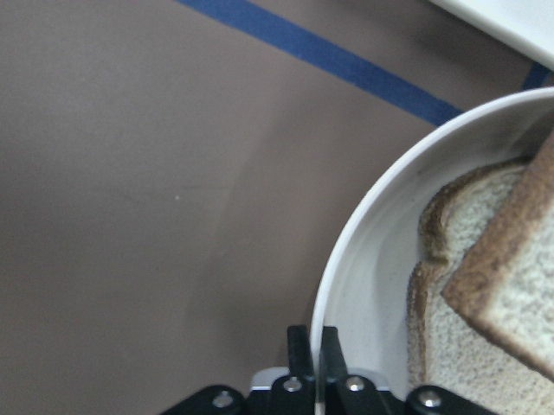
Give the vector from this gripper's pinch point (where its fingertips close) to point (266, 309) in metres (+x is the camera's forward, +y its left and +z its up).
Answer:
(0.006, 0.018, 0.016)

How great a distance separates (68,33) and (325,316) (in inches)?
5.30

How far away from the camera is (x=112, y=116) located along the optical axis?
14.0cm

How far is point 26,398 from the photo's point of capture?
156 millimetres

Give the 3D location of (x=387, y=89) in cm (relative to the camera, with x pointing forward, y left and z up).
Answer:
(15.5, -4.2, 4.6)

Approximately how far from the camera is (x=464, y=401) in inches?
4.10

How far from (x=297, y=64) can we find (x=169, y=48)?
0.045 m

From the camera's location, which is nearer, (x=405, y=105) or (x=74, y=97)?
(x=74, y=97)

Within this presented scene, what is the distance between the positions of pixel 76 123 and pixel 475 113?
0.139 m

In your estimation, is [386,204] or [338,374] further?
[386,204]

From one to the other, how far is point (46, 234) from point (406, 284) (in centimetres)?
14.0

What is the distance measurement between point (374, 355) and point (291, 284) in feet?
0.151

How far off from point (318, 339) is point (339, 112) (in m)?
0.085

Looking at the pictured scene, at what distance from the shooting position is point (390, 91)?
155 mm

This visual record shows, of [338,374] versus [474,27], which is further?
[474,27]

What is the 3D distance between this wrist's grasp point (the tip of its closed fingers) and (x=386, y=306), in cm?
3.7

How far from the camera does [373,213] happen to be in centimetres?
15.1

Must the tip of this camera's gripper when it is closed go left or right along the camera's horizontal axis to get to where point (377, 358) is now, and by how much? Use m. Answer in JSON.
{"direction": "right", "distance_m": 0.029}

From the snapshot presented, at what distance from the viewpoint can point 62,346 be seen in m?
0.154

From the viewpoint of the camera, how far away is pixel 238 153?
150mm

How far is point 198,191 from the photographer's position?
151 mm

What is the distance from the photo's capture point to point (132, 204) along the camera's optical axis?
0.484 feet

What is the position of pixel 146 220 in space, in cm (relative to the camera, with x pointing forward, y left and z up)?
(15.0, 4.9, -0.4)

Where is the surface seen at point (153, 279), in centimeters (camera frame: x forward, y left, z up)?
(15.5, 4.8, -2.7)
